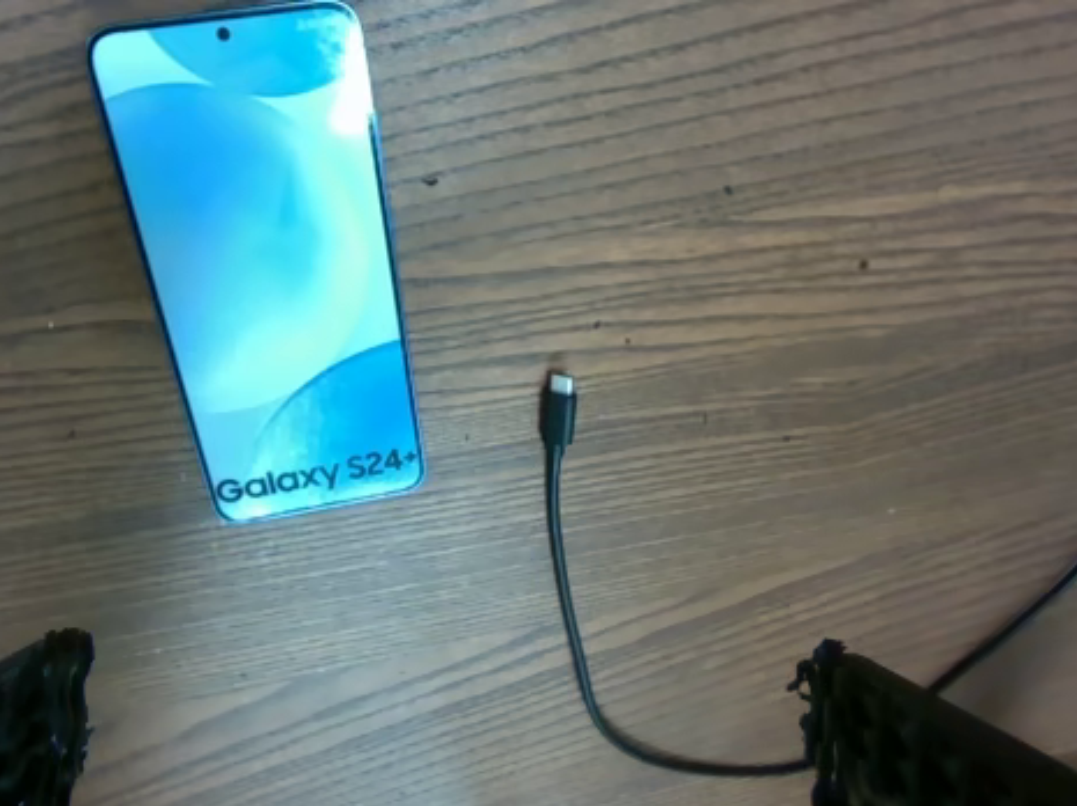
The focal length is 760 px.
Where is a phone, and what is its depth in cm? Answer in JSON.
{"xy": [232, 89], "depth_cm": 20.7}
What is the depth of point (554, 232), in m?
0.25
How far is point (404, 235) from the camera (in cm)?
24.3
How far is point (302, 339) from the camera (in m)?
0.24
